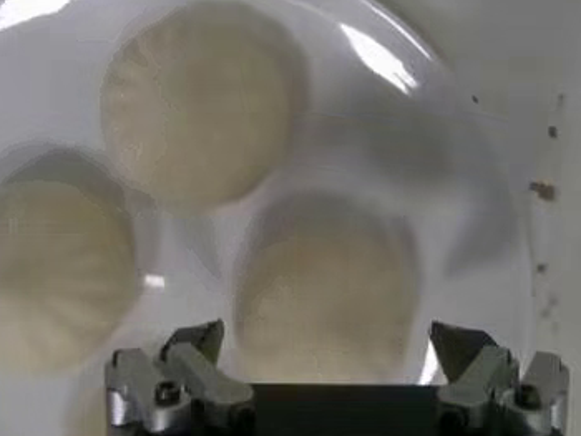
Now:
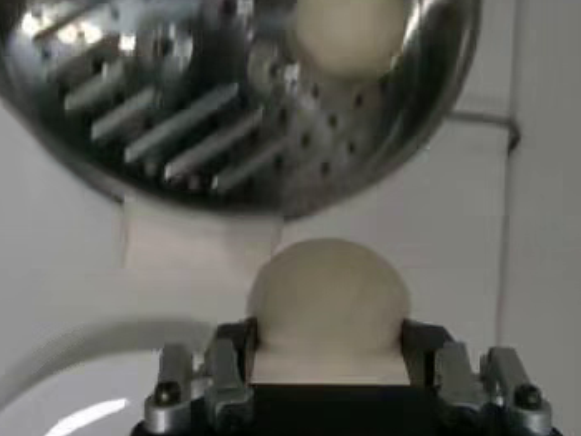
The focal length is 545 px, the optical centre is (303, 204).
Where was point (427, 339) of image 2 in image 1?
on the gripper
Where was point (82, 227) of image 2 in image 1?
out of view
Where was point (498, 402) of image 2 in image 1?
on the gripper
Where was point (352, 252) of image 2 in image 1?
moved
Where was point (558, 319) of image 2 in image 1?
out of view
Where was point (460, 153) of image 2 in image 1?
out of view
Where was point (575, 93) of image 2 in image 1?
out of view
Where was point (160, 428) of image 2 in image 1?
on the gripper
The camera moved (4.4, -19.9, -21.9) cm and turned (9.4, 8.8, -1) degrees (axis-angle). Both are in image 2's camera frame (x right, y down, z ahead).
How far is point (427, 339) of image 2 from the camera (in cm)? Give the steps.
Match in image 1: it moves with the camera, so can't triangulate
Depth by eye ≈ 20.0 cm
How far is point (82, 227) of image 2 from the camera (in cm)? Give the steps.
Match in image 1: out of view, so can't triangulate
Depth by eye ≈ 46.5 cm
